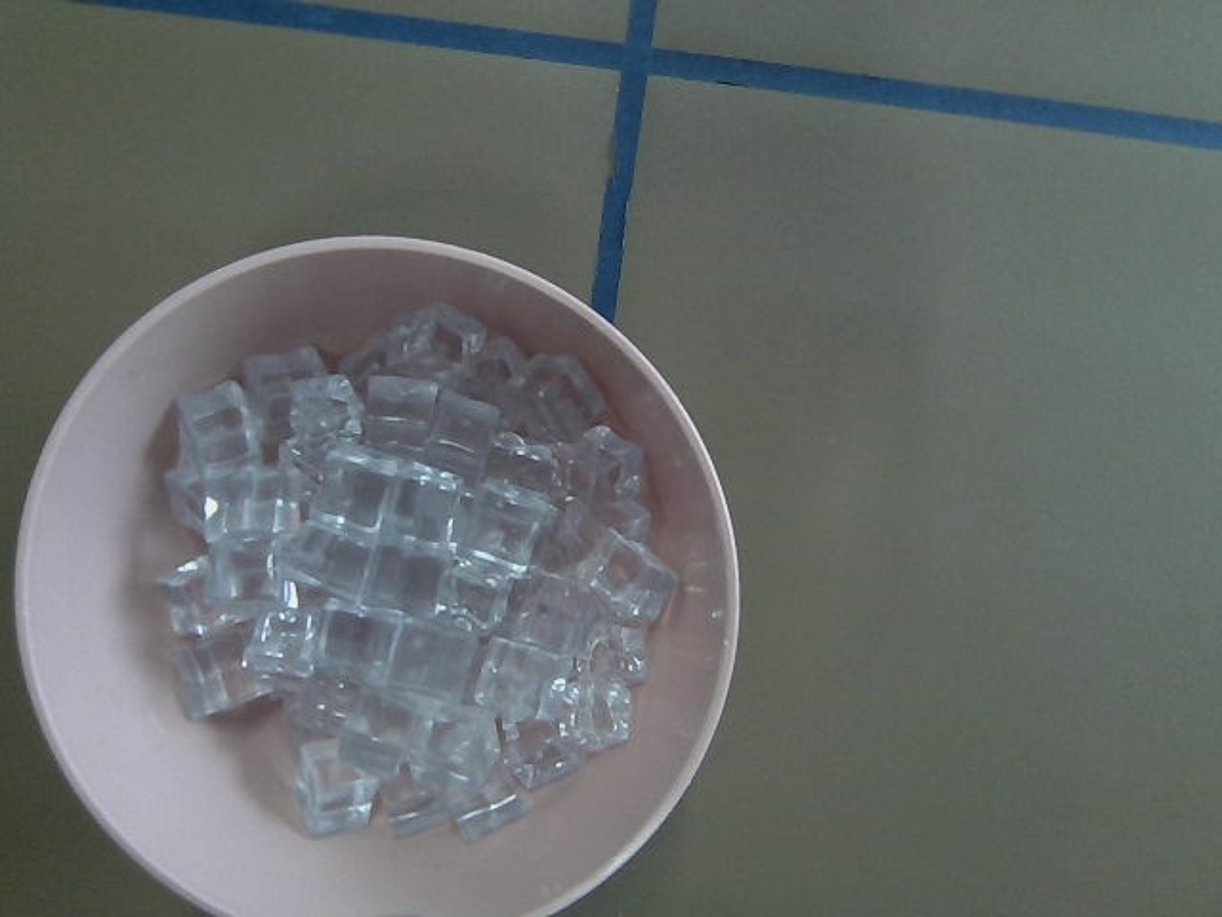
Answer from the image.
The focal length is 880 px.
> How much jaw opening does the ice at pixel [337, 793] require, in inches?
1.1 inches
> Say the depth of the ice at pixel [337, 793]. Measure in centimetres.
28.8 centimetres
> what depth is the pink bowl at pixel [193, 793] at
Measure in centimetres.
27.7 centimetres
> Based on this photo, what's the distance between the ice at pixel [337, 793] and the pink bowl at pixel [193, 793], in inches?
1.7 inches
